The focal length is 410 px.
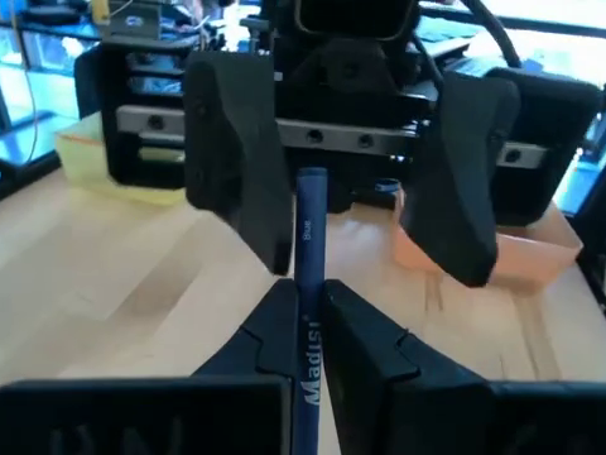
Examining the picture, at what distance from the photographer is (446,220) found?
0.411ft

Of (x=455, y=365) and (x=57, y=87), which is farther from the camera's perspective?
(x=57, y=87)

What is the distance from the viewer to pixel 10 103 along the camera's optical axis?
289.5cm

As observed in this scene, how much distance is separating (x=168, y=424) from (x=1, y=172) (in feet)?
2.018

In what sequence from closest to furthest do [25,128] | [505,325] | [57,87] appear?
[505,325] < [25,128] < [57,87]

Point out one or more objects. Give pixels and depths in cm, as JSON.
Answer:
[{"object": "blue pen", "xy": [308, 297], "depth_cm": 10.2}]

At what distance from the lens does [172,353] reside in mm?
339

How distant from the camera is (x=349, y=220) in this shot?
1.810 feet

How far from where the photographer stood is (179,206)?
1.742 feet

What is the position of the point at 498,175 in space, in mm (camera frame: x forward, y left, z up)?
(184, -85, 23)

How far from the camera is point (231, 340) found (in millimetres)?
71

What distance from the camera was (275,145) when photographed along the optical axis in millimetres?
124

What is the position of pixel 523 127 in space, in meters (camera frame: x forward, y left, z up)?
(0.171, -0.089, 0.041)

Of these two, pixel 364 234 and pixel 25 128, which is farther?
pixel 25 128

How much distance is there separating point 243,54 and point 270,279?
317 mm

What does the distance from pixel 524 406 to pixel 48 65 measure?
409.4 cm

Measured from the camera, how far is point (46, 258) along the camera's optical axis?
0.416m

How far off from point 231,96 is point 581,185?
0.561 metres
